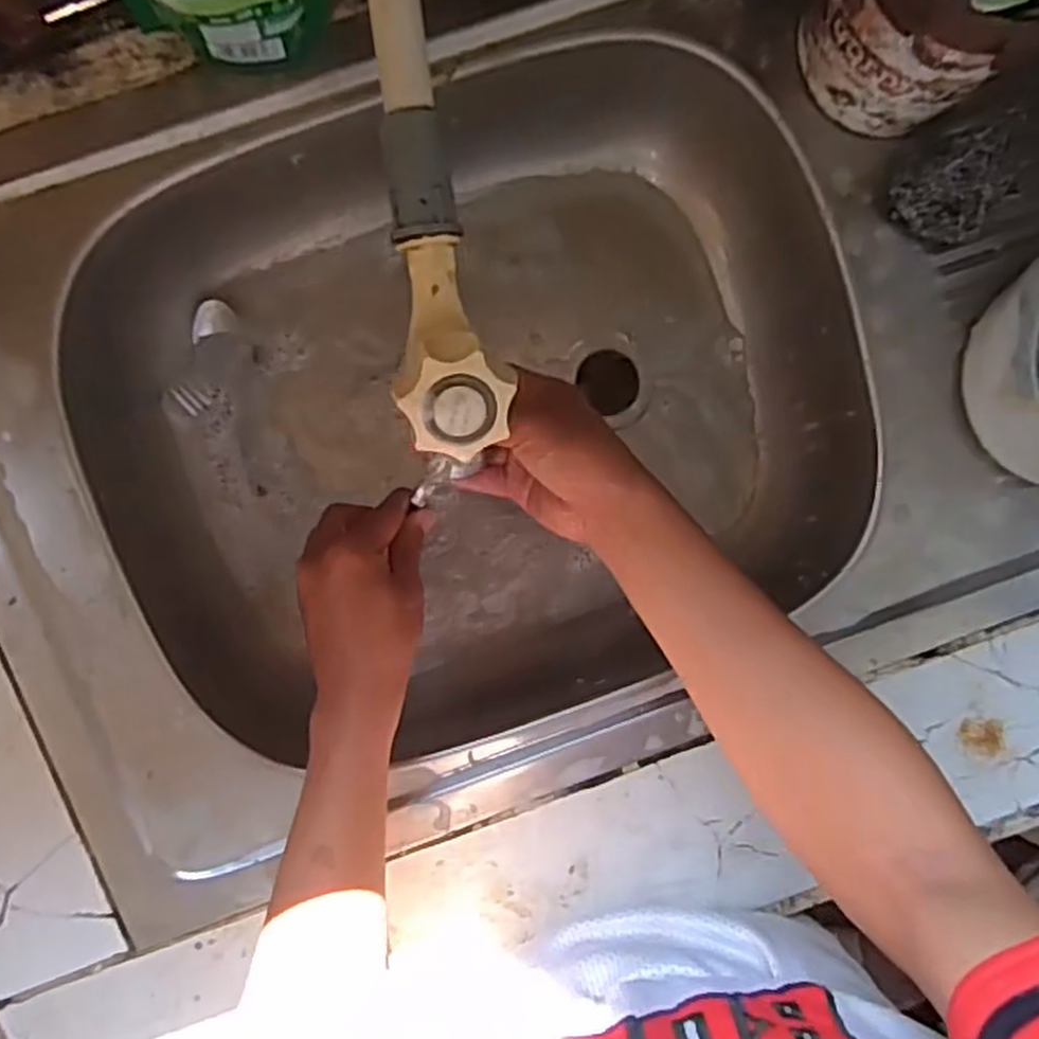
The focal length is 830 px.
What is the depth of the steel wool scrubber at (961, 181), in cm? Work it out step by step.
Edge pixels: (883, 204), (1023, 120)
True span: about 9.4 cm
Span in pixels = sqrt((1023 - 883)^2 + (204 - 120)^2) = 163 px
Distance = focal length * true span / span in pixels = 830 * 9.4 / 163 = 47.9 cm
